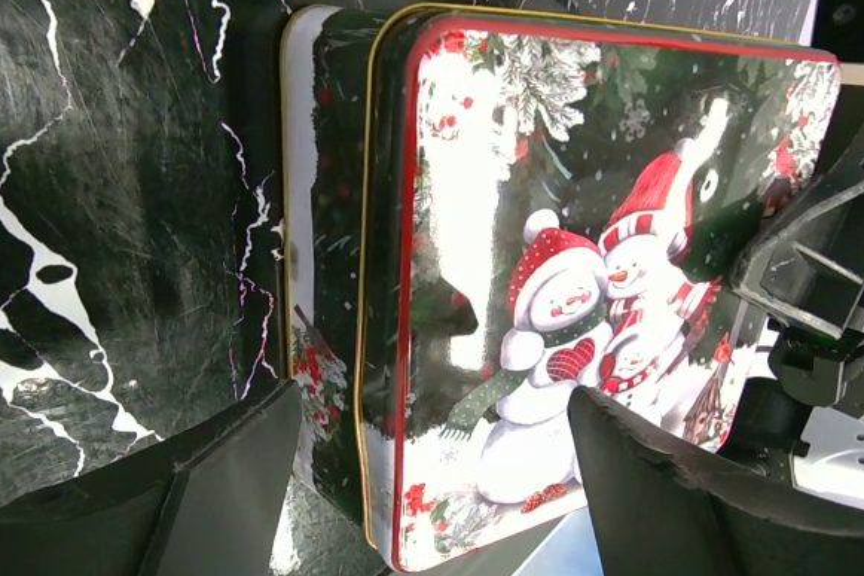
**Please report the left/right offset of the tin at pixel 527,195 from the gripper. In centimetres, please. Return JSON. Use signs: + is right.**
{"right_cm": 2.3}

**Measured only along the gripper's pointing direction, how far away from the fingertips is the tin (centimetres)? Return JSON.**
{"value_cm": 3.6}

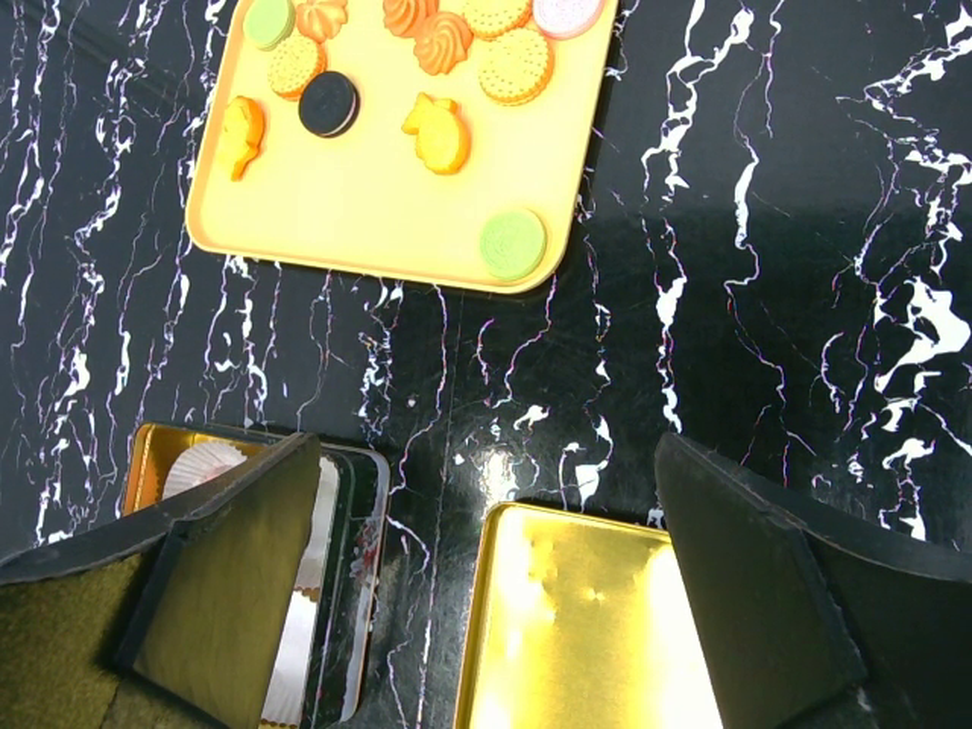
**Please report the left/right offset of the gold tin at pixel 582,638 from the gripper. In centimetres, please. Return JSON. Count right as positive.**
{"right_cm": 5.2}

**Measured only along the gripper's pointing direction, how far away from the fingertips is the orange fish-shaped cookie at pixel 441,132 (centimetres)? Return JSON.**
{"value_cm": 27.6}

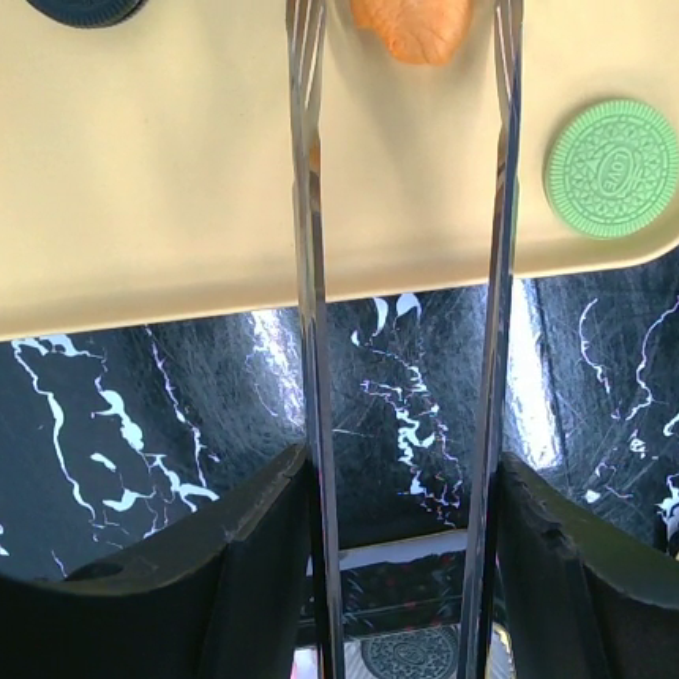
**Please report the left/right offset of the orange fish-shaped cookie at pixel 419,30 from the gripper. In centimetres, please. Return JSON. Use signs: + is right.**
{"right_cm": 0.3}

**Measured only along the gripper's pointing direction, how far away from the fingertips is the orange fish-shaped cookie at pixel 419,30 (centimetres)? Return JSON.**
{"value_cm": 11.9}

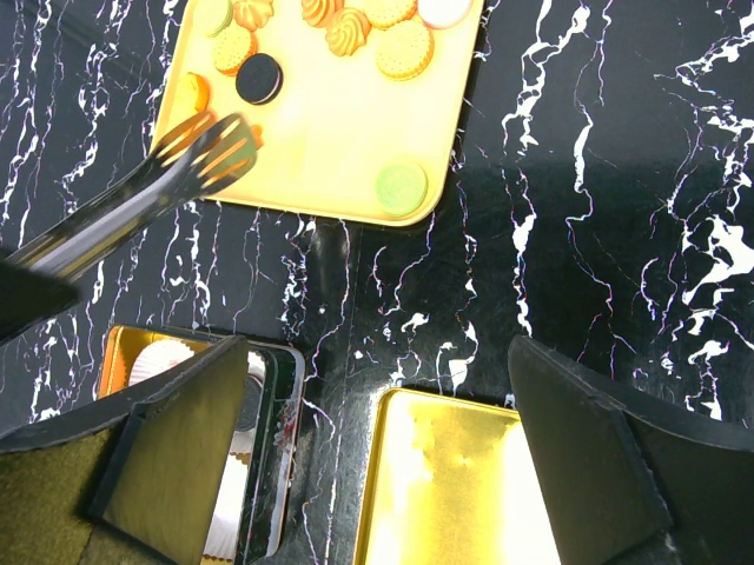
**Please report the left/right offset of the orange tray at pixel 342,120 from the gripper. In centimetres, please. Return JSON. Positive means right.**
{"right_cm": -3.1}

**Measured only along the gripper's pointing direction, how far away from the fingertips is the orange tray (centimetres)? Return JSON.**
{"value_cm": 28.4}

